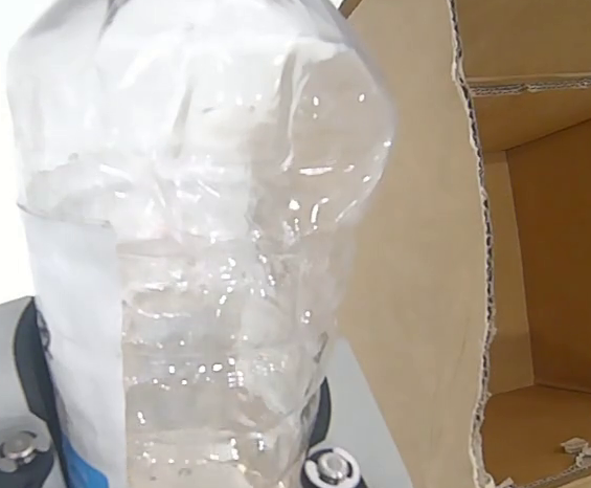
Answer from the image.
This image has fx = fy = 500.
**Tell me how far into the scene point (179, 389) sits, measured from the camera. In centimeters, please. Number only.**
7.7

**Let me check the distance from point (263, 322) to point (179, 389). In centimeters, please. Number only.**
1.7

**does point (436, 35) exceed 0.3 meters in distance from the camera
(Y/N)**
N

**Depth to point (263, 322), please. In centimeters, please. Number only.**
8.1

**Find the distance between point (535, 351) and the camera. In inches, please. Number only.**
20.6

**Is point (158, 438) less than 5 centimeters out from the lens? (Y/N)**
N

